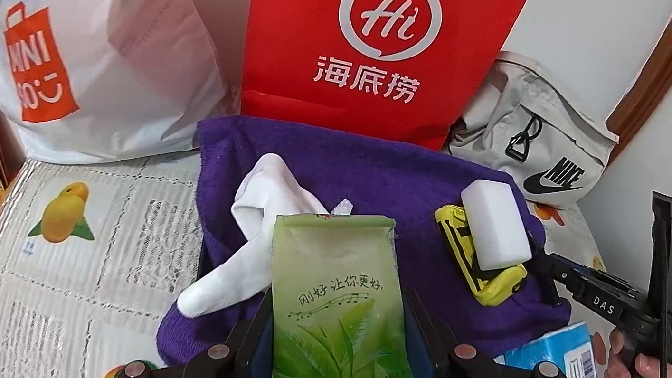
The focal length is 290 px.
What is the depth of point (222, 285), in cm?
13.6
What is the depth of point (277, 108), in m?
0.264
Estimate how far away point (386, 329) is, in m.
0.099
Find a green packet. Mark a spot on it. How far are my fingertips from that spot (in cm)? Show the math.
Where the fingertips would meet: at (340, 297), depth ≈ 13.1 cm
Green packet: at (336, 291), depth ≈ 10.1 cm
Forward = object depth − fingertip depth = 10.1 − 13.1 = -3.0 cm
Right of the fingertips ≈ -0.1 cm
Down from the fingertips ≈ -1.0 cm
Total distance = √(forward² + right² + down²) = √((-3.0)² + (-0.1)² + (-1.0)²) = 3.2 cm
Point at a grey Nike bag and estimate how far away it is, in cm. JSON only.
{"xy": [524, 126], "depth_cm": 29.4}
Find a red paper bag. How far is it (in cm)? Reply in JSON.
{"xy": [386, 4], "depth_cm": 18.1}
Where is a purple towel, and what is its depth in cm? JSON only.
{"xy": [402, 182], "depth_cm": 30.1}
